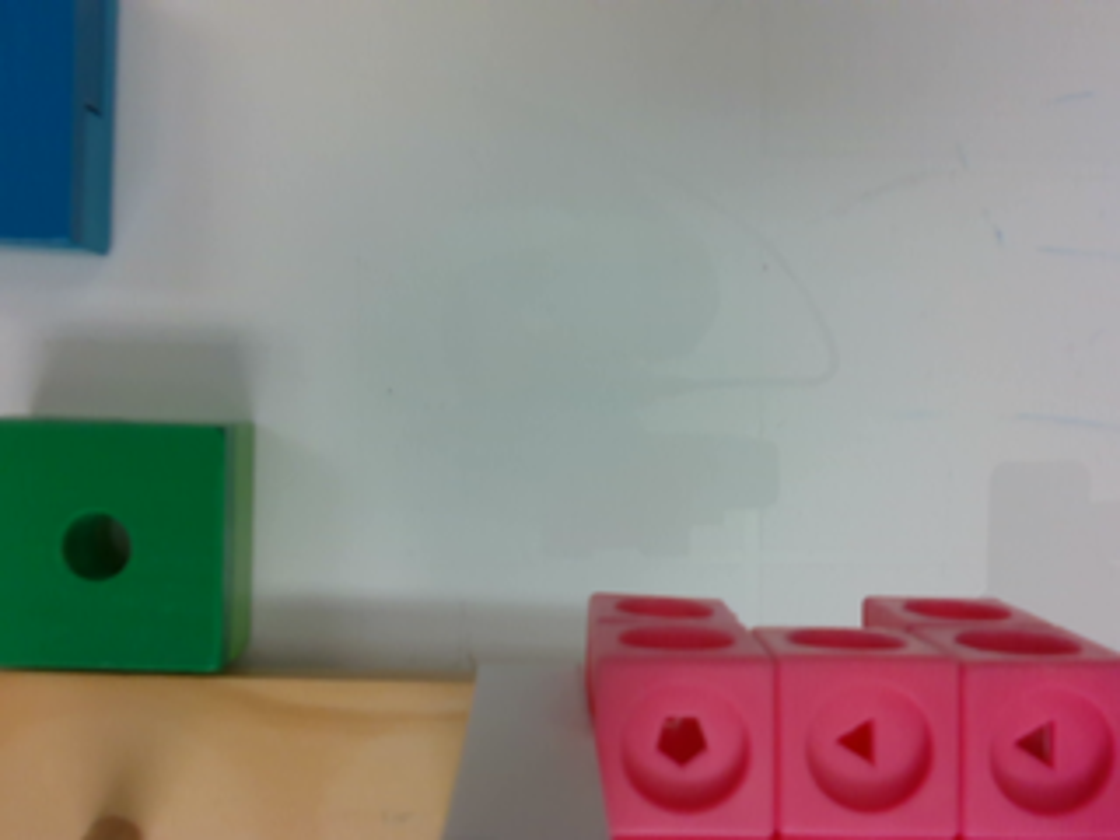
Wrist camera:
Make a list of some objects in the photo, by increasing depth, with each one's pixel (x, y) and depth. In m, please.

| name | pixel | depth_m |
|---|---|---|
| blue block | [57, 57] | 0.259 |
| wooden board | [82, 757] | 0.273 |
| green block | [127, 547] | 0.281 |

